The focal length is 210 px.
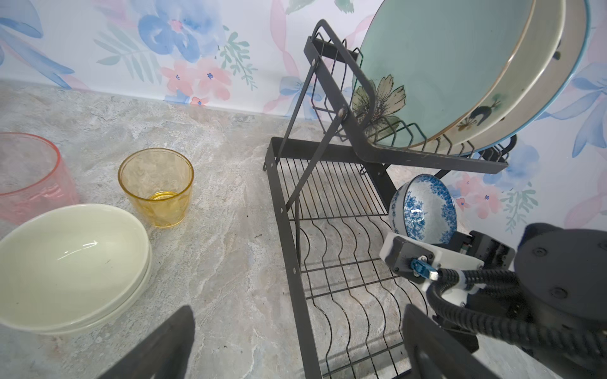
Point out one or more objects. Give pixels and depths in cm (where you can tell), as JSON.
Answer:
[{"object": "pink tumbler", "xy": [29, 177]}, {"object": "mint-green flower plate", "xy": [436, 65], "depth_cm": 23.4}, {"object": "amber tumbler", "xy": [156, 190]}]

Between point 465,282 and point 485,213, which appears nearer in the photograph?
point 465,282

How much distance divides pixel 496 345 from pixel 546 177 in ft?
1.366

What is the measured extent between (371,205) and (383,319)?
229 mm

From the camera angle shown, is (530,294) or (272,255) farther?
(272,255)

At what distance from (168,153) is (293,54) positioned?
0.372 metres

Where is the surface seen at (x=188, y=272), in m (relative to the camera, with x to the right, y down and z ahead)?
(-0.159, 0.106, 0.308)

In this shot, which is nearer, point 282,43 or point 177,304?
point 177,304

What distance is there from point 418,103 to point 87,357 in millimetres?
454

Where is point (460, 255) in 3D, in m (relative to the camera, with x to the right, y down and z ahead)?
(0.162, 0.057, 0.212)

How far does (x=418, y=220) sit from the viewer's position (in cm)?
33.5

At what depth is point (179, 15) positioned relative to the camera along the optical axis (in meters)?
0.391

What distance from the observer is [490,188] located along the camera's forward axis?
64.6 centimetres

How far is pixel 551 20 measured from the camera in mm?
180

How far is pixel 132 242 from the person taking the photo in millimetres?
248

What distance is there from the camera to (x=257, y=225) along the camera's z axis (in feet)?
1.273

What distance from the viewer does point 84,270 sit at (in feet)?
0.793

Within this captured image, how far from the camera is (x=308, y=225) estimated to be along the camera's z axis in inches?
16.03
